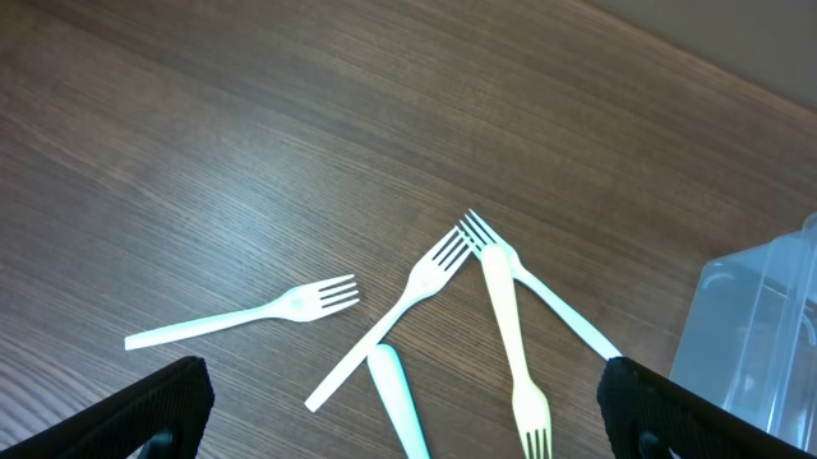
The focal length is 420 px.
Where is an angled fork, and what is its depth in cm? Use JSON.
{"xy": [310, 301], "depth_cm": 30.9}
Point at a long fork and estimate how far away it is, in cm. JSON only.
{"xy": [438, 265], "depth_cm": 32.6}
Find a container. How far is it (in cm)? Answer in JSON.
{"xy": [744, 364], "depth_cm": 26.1}
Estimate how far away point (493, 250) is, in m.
0.329
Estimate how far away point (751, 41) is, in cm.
38.3
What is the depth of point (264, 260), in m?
0.318
